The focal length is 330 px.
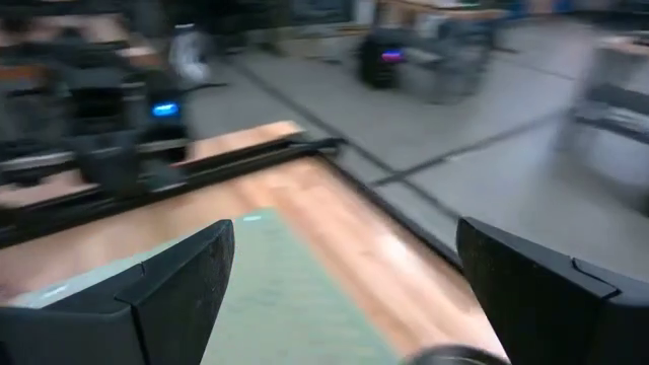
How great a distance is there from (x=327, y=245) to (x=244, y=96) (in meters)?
2.843

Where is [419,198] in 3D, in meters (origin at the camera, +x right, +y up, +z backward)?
(0.581, -0.100, -1.985)

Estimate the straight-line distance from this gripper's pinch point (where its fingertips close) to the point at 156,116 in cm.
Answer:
35.8

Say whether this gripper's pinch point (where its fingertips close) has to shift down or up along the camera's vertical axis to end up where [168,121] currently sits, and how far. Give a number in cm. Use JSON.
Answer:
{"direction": "up", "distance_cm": 9.1}

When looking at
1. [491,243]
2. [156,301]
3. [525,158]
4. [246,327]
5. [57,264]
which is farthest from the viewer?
[525,158]

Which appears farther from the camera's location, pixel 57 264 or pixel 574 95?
pixel 574 95

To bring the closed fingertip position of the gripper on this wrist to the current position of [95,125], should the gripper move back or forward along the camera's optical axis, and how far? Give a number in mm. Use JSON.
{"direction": "forward", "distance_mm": 234}

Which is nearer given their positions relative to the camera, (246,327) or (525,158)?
(246,327)

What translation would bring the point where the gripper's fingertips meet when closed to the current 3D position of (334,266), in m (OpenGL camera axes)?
(0.007, -0.108, -0.385)

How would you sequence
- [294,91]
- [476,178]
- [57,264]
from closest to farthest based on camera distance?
1. [57,264]
2. [476,178]
3. [294,91]

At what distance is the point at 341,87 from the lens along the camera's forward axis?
3.425 metres

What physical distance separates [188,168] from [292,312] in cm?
37.4

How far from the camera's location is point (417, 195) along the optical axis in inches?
79.21

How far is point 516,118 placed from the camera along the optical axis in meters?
3.016

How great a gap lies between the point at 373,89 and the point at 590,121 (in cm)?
183.5

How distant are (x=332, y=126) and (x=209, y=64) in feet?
5.418

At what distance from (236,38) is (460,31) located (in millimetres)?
2720

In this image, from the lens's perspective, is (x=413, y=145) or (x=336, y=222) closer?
(x=336, y=222)

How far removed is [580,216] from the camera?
6.271 ft

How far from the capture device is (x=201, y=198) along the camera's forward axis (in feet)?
1.971

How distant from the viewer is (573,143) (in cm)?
265.2

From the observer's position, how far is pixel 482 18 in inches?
127.52

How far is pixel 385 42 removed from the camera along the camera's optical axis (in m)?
3.358

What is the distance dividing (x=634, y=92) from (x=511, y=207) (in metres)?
1.138

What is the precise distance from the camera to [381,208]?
0.602 m

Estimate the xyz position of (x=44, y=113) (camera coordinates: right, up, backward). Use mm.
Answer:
(-285, 70, -334)

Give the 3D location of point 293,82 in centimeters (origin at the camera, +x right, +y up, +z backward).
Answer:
(-30.3, 103.7, -347.1)
